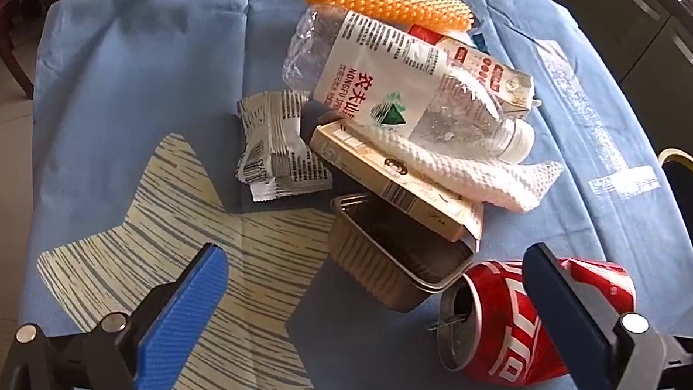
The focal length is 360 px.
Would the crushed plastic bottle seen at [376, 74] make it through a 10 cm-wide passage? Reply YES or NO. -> YES
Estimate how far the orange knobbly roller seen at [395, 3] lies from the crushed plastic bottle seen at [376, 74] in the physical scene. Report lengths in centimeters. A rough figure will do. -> 10 cm
